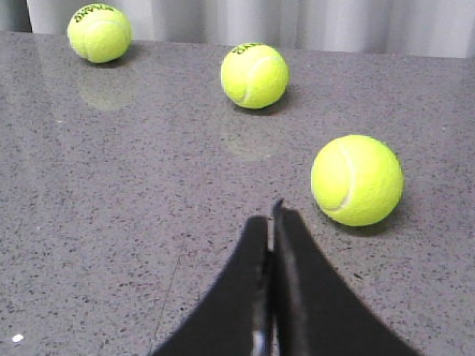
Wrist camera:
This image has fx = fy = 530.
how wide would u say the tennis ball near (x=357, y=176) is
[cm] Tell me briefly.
6.6 cm, roughly.

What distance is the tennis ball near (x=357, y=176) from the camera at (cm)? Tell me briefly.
I'd estimate 36.7 cm.

